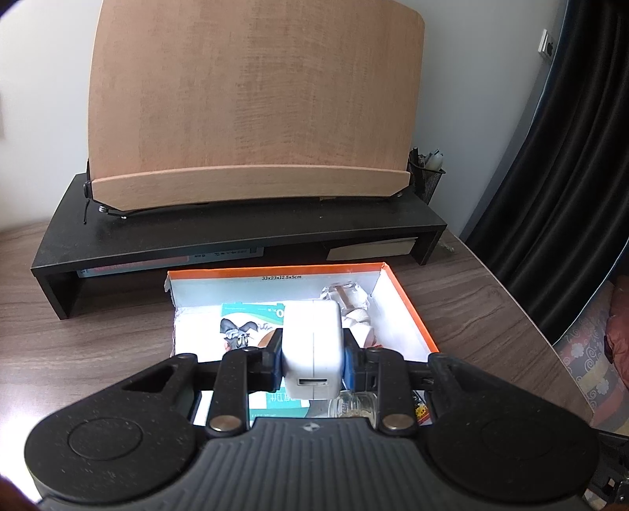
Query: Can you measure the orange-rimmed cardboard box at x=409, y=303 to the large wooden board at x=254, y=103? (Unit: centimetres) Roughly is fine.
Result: 26 cm.
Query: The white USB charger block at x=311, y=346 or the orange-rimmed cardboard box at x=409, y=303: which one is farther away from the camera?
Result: The orange-rimmed cardboard box.
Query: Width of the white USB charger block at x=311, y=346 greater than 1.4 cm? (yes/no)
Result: Yes.
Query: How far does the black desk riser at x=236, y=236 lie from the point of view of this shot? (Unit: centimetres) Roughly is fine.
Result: 27 cm.
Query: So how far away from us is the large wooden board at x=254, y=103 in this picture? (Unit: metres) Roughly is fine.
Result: 0.26 m.
